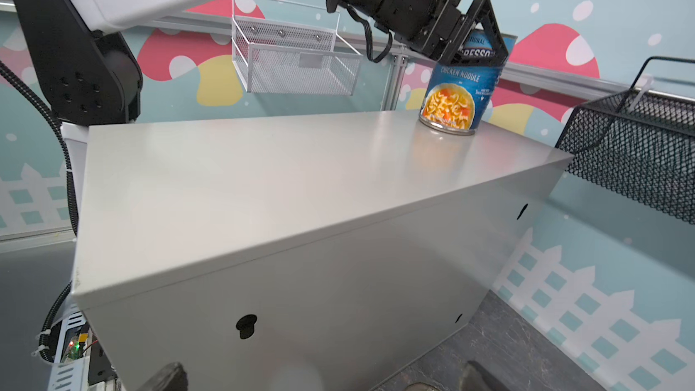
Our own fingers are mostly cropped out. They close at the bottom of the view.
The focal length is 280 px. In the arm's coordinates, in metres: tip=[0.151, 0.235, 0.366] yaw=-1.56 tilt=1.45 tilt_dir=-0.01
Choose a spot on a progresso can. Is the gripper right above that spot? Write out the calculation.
Progresso can: pixel (460, 87)
Where the gripper would land: below the image
Offset right in the image ≈ 0.182 m
Offset up in the image ≈ 0.341 m
Image right, in the arm's axes = (cos(yaw), sin(yaw)) = (cos(-1.56), sin(-1.56)) = (0.011, -1.000)
Image up, in the arm's axes = (-sin(yaw), cos(yaw)) = (1.000, 0.011)
Move = offset right × image right + offset up × image up = 0.182 × (0.011, -1.000) + 0.341 × (1.000, 0.011) = (0.343, -0.178) m
New position = tip + move = (0.151, 0.235) + (0.343, -0.178) = (0.494, 0.057) m
Distance to move = √(0.343² + (-0.178)²) = 0.386 m
Lined up (within 0.02 m)? 0.386 ≥ 0.02, so no
